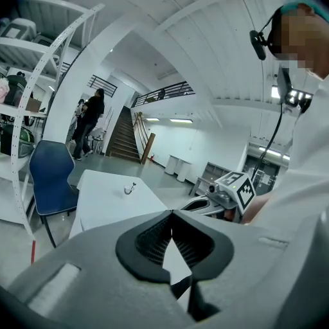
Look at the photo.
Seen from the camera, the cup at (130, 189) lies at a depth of 0.7 m.
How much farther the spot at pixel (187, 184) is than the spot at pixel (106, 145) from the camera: 0.6 m.
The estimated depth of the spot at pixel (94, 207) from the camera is 0.5 m.
